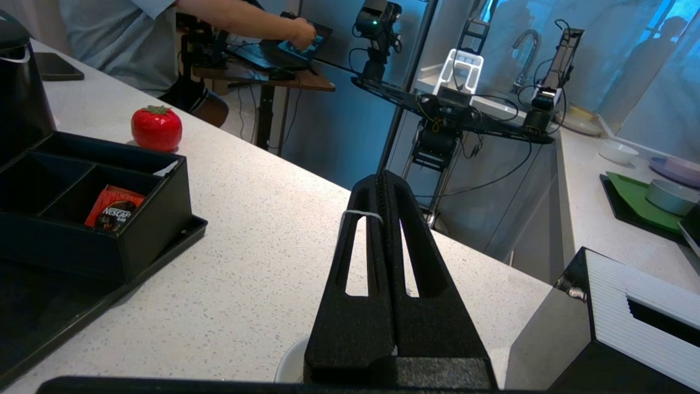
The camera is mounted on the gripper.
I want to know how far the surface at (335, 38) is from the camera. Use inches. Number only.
65
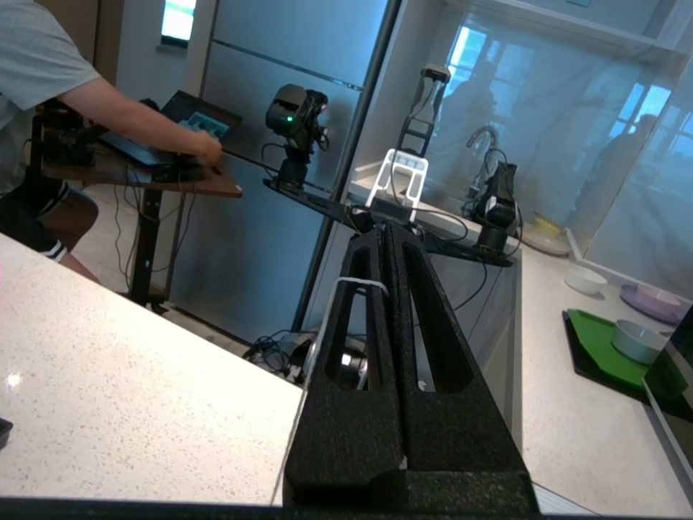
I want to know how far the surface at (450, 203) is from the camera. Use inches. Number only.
77
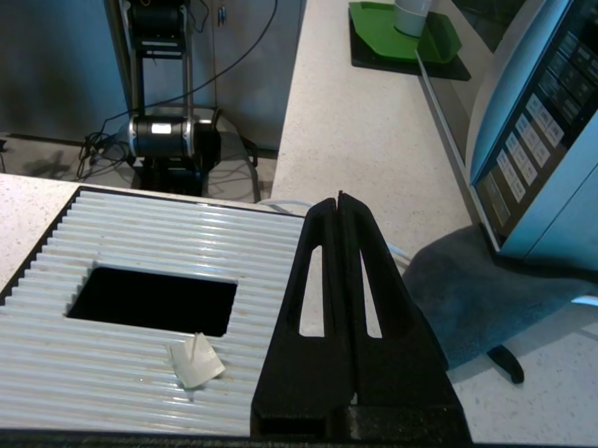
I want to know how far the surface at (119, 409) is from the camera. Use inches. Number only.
6
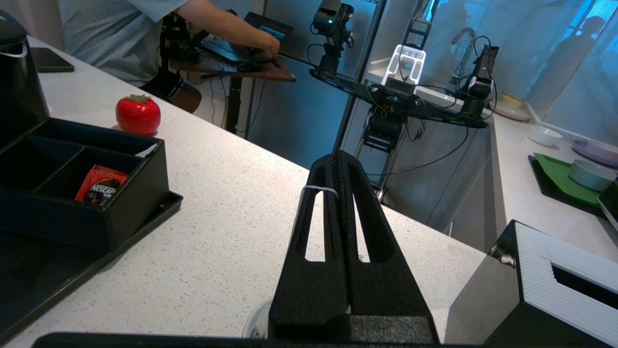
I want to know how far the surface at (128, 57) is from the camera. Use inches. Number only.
44
